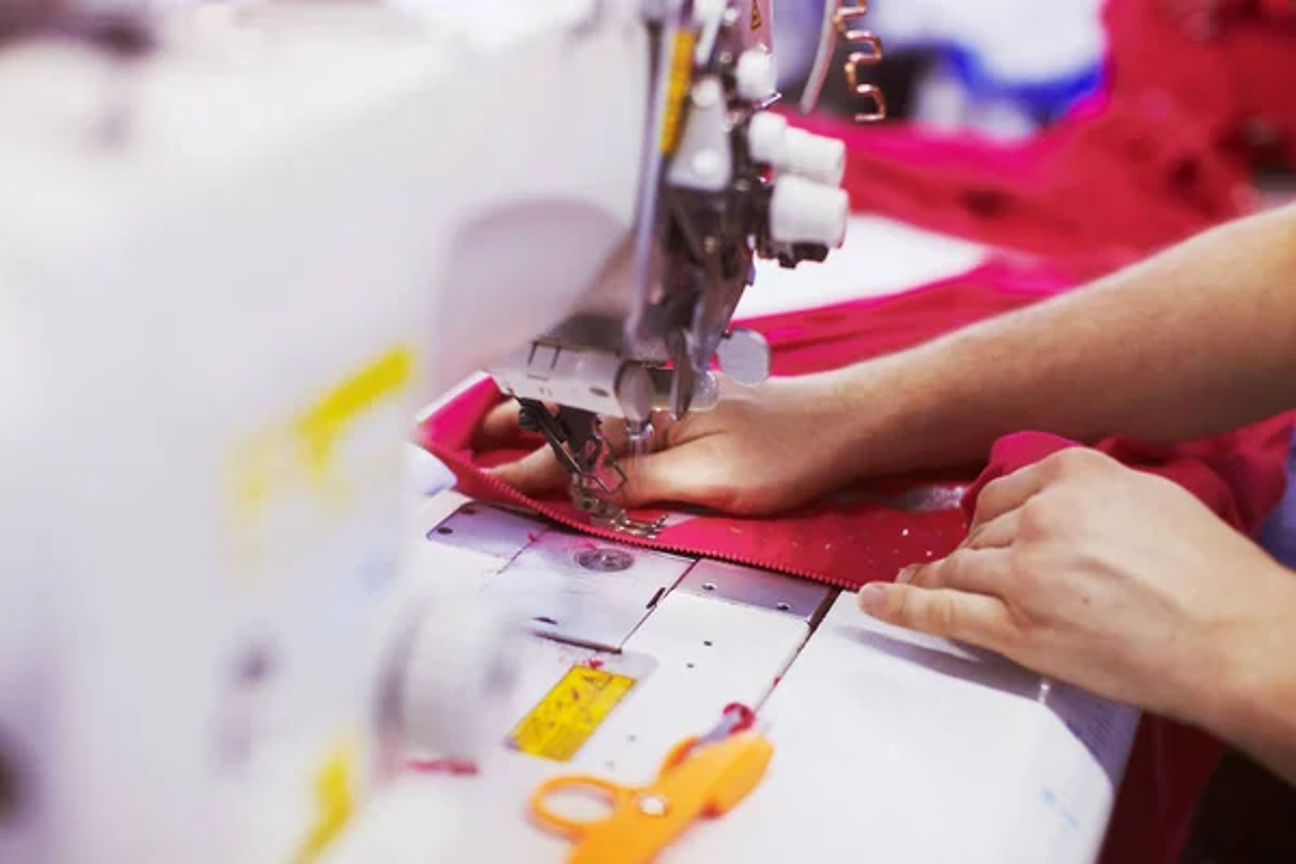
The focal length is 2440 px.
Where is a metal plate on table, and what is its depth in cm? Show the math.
Position in the image: (586, 588)
Opposite edges: (487, 588), (679, 579)
Span in the image = sqrt((679 - 487)^2 + (588 - 579)^2) = 192 px
Physical span: about 8.1 cm
Distance = focal length * physical span / span in the image = 2440 * 8.1 / 192 = 102.9 cm
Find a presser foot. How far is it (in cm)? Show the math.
Position in the image: (586, 465)
Opposite edges: (534, 400), (644, 538)
Span in the image = sqrt((644 - 534)^2 + (538 - 400)^2) = 176 px
Physical span: about 7.6 cm
Distance = focal length * physical span / span in the image = 2440 * 7.6 / 176 = 105.4 cm
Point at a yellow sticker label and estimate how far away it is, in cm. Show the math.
Position in the image: (312, 463)
Opposite edges: (227, 564), (413, 348)
Span in the image = sqrt((413 - 227)^2 + (564 - 348)^2) = 285 px
Physical span: about 8.9 cm
Distance = focal length * physical span / span in the image = 2440 * 8.9 / 285 = 76.2 cm
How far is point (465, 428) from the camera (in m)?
1.123
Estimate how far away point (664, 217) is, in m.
0.894
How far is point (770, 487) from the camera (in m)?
1.090
